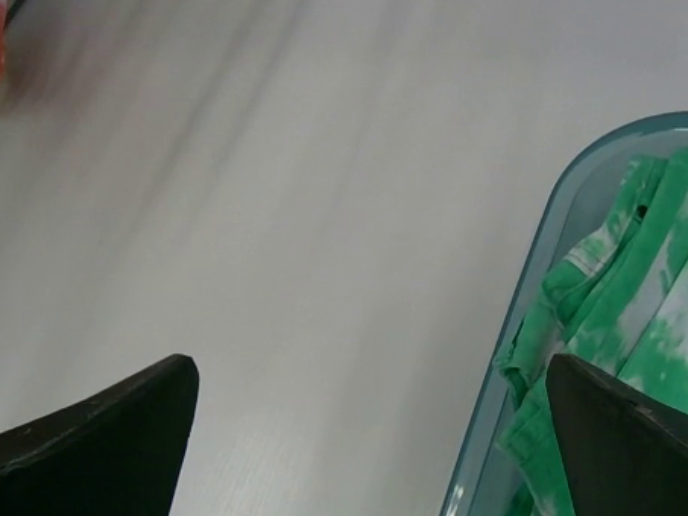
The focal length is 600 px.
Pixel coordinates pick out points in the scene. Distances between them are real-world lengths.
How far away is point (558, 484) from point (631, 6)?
0.399 m

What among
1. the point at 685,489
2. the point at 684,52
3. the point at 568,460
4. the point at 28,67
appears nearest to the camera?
the point at 685,489

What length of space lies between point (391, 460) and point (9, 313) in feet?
1.330

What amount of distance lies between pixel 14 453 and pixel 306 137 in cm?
47.9

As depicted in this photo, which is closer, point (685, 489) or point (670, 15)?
point (685, 489)

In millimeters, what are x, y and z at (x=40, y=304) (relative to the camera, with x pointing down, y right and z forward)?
(44, -283, 571)

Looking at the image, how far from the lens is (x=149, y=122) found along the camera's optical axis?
63.4 cm

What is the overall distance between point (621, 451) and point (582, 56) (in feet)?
1.481

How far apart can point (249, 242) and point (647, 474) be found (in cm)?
44.5

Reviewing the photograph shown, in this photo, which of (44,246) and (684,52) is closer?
(684,52)

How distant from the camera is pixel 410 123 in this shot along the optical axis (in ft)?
1.674

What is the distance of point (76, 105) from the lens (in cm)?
69.3

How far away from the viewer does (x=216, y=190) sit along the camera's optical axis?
1.824 ft

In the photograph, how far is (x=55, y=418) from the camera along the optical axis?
10.2 cm

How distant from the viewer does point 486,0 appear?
54.4cm

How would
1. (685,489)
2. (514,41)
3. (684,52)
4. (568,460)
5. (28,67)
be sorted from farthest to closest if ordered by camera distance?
1. (28,67)
2. (514,41)
3. (684,52)
4. (568,460)
5. (685,489)

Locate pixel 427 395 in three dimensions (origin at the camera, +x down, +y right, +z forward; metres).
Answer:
(0.094, 0.057, 0.399)

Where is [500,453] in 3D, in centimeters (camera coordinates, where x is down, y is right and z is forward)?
(10.1, 8.1, 29.8)

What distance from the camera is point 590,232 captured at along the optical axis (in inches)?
12.90

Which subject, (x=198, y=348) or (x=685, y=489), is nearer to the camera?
(x=685, y=489)

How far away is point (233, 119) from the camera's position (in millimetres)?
592

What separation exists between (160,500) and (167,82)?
0.597 meters

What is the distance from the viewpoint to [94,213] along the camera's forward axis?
0.601m
